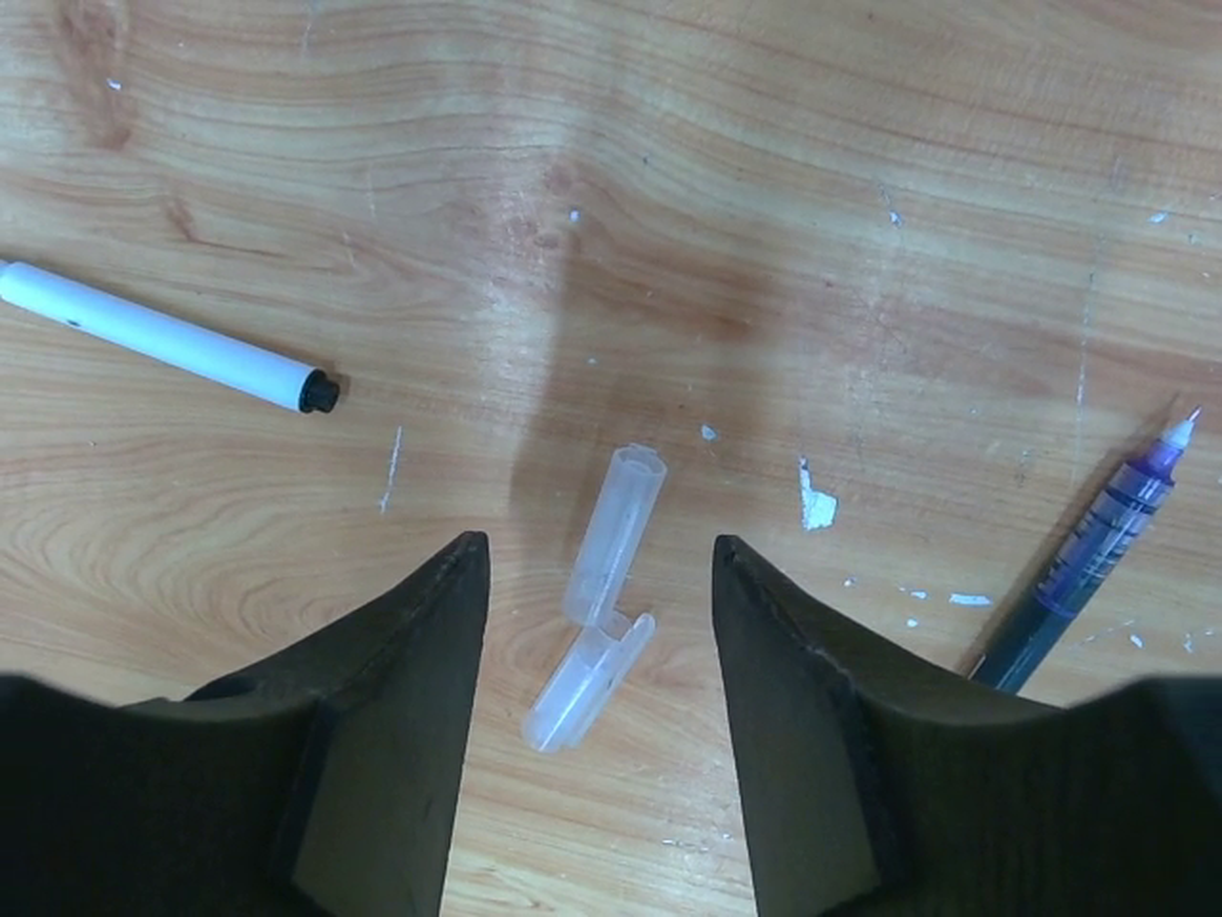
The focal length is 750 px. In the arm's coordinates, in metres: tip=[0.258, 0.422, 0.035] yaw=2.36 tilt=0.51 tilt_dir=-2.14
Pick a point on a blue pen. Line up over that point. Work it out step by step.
Blue pen: at (1121, 511)
Where the gripper would land: (585, 515)
Error right in the image ≈ 0.108 m
Error up in the image ≈ 0.009 m
Image right, in the arm's axes = (cos(yaw), sin(yaw)) = (cos(2.36), sin(2.36)) = (-0.710, 0.704)
Image up, in the arm's axes = (-sin(yaw), cos(yaw)) = (-0.704, -0.710)
Move = error right × image right + error up × image up = 0.108 × (-0.710, 0.704) + 0.009 × (-0.704, -0.710) = (-0.083, 0.070) m
New position = tip + move = (0.258, 0.422) + (-0.083, 0.070) = (0.175, 0.492) m
Distance to move = √((-0.083)² + 0.070²) = 0.109 m
Lined up before the move (within 0.02 m)? 0.109 ≥ 0.02, so no
